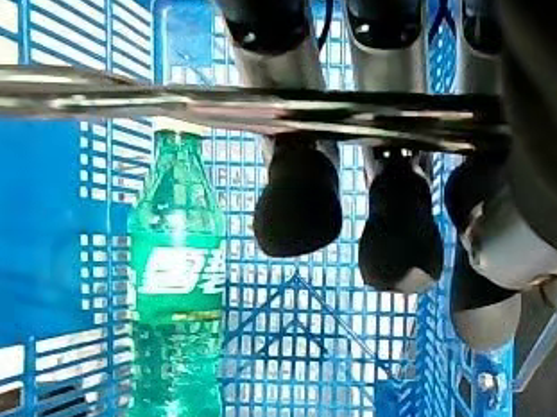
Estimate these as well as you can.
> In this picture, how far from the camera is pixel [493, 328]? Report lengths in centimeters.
12.5 centimeters
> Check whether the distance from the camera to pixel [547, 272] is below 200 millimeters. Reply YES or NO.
YES
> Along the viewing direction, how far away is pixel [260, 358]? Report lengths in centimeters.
47.0 centimeters
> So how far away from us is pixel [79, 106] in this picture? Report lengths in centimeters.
12.1 centimeters
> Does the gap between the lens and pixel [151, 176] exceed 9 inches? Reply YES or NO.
YES
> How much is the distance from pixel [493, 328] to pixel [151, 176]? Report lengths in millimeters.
291 millimeters
